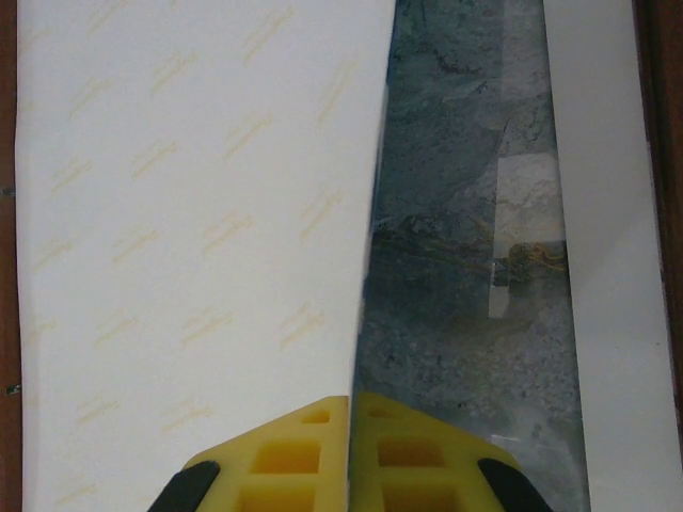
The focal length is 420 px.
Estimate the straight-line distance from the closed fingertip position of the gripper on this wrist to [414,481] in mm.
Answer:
36

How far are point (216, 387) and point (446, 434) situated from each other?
147mm

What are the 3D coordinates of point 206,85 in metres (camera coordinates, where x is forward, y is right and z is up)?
(0.201, -0.066, 0.083)

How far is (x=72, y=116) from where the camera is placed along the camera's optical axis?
0.23m

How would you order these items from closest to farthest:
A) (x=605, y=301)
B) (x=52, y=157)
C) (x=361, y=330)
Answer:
(x=605, y=301), (x=361, y=330), (x=52, y=157)

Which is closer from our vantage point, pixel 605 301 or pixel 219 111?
pixel 605 301

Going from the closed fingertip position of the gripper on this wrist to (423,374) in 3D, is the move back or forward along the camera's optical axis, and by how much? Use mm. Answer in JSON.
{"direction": "forward", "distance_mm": 66}

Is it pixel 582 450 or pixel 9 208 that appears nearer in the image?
pixel 582 450

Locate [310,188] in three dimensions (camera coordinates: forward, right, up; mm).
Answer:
(179, -14, 29)

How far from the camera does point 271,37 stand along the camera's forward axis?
0.19 metres

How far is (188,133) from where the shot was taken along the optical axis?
0.671 feet

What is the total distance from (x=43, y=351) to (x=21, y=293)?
0.126ft

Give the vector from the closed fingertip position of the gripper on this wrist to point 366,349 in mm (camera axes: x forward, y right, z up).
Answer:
(74, 8, -2)

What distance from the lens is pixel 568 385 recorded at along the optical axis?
141 mm

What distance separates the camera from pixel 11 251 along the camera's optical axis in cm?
24.8

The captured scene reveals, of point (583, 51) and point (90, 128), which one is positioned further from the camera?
point (90, 128)

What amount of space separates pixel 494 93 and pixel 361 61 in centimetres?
5.6

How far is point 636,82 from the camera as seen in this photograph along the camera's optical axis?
0.14m

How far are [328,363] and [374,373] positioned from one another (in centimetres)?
2.0

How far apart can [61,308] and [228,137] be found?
0.461 feet

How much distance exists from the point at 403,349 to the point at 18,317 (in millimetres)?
232

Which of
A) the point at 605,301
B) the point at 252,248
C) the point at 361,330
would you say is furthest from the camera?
the point at 252,248

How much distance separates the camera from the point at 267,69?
189 millimetres

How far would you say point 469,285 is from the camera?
15.4cm

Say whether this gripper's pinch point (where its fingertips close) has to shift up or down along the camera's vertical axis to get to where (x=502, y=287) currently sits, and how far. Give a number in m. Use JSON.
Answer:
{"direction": "up", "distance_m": 0.024}

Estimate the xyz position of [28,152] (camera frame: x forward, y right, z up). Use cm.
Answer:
(24.8, -18.9, 6.3)

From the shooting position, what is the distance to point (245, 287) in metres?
0.19
